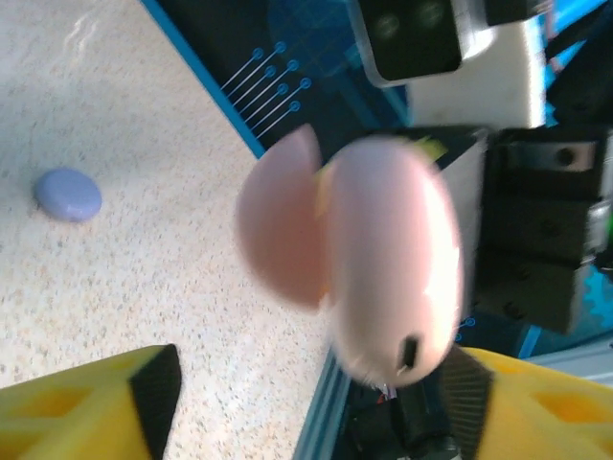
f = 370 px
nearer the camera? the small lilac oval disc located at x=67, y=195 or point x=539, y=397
point x=539, y=397
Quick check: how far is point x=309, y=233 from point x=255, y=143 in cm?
63.8 cm
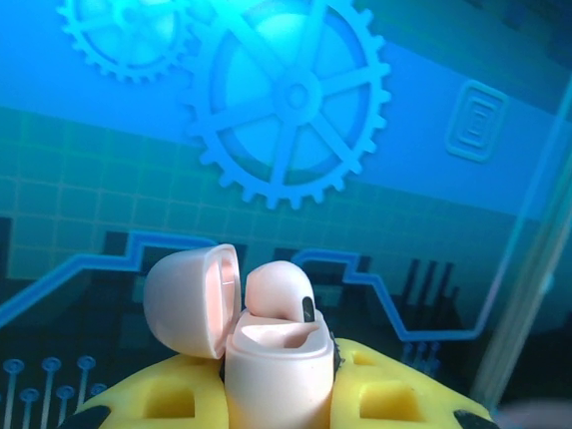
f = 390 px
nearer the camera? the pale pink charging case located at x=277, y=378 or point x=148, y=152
the pale pink charging case located at x=277, y=378
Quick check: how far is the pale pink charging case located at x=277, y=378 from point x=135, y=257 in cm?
42.5 cm
